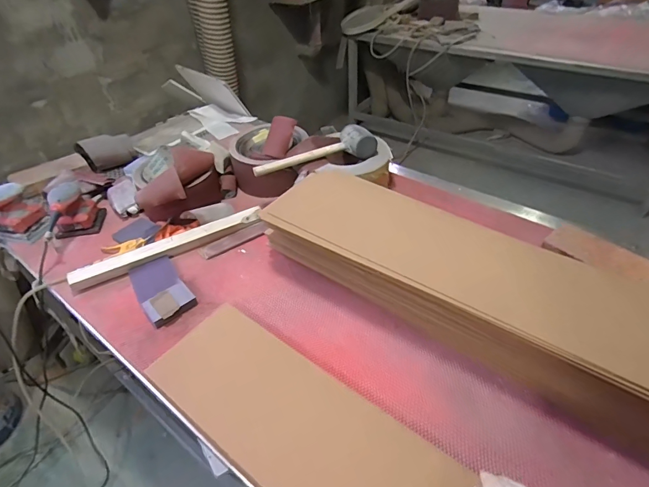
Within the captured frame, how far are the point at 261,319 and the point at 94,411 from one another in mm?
1115

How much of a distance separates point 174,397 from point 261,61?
2.161m

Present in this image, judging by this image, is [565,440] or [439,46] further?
[439,46]

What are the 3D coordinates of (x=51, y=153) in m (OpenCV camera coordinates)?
(-1.088, -0.358, 1.526)

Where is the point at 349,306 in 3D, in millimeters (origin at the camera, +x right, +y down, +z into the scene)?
(56, 138, 840)

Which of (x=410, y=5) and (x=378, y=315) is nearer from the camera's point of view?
(x=378, y=315)

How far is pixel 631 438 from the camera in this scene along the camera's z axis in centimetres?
59.4

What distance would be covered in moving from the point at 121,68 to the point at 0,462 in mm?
1594

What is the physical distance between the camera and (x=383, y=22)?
2384 millimetres

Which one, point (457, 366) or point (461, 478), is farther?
point (457, 366)

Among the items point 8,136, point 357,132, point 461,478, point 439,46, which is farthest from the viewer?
point 439,46

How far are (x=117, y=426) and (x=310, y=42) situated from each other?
2244mm

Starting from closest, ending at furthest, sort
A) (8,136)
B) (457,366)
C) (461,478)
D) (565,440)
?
(461,478)
(565,440)
(457,366)
(8,136)

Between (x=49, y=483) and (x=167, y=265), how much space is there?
943mm

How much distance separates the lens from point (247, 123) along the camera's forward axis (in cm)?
156.8

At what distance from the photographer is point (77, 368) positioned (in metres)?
1.649

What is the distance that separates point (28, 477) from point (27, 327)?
58.1 cm

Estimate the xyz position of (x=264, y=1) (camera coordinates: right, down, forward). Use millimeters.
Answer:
(-330, -1321, 2085)

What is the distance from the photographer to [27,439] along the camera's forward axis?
1464 mm

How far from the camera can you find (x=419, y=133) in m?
2.712

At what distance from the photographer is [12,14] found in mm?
1292

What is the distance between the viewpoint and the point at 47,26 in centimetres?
138.0

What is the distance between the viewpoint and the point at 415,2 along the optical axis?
2377mm
